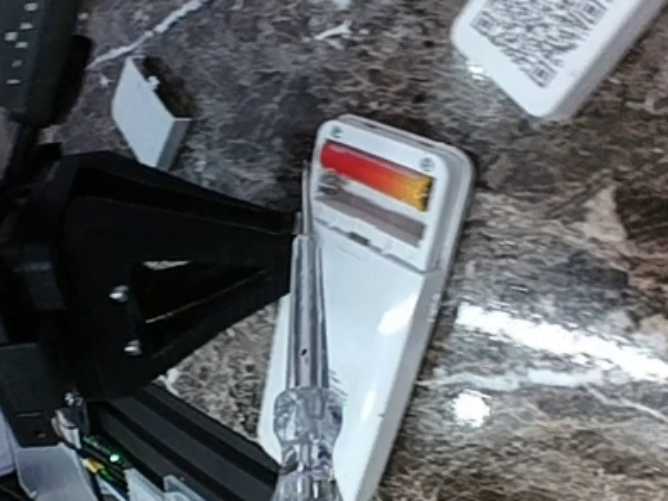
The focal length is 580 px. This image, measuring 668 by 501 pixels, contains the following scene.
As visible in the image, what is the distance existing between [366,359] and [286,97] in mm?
101

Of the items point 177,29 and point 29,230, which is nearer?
point 29,230

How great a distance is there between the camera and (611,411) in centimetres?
14.8

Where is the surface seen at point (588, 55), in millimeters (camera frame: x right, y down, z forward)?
(58, -44, 119)

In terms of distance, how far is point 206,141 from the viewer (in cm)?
25.1

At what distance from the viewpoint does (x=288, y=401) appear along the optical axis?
9.8 centimetres

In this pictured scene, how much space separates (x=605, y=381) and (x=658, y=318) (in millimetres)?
24

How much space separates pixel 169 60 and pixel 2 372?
175mm

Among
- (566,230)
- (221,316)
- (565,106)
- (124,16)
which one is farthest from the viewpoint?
(124,16)

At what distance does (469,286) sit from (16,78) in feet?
0.466

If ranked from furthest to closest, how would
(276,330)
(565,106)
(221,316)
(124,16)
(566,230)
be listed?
(124,16) > (276,330) > (221,316) > (566,230) > (565,106)

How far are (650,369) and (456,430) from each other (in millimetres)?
70

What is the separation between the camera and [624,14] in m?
0.111

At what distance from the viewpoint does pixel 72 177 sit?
0.562 ft

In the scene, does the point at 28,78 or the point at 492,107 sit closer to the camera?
the point at 28,78

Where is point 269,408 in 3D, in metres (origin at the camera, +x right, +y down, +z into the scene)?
(-0.027, 0.066, 0.236)

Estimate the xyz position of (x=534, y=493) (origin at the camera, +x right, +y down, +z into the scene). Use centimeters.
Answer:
(6.5, 7.7, 16.7)

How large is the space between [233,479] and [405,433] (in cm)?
12.0

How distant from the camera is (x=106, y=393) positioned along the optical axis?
17.4 cm

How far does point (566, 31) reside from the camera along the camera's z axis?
121 millimetres

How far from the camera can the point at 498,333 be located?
170 mm

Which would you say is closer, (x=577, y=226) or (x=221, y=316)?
(x=577, y=226)

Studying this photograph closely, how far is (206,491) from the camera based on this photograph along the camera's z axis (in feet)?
0.979
